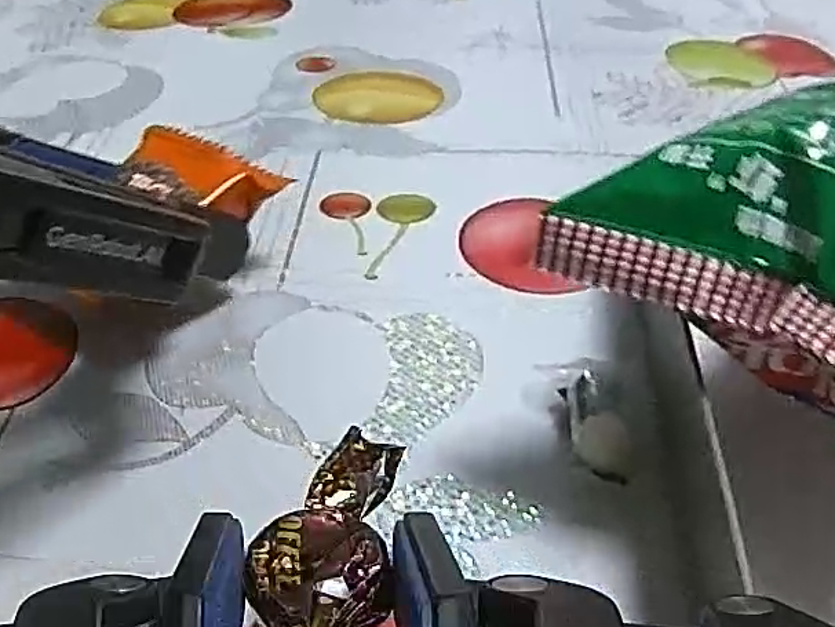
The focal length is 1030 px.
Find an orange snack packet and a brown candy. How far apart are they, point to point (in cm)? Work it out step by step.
Orange snack packet: at (204, 166), depth ≈ 29.2 cm
Brown candy: at (318, 569), depth ≈ 13.8 cm
Difference in the image plane ≈ 8.1 cm
Depth difference = 29.2 − 13.8 = 15.4 cm
Total distance = √(difference in the image plane² + depth difference²) = √(8.1² + 15.4²) = 17.4 cm
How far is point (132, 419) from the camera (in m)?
0.262
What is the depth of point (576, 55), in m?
0.453
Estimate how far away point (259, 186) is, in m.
0.294
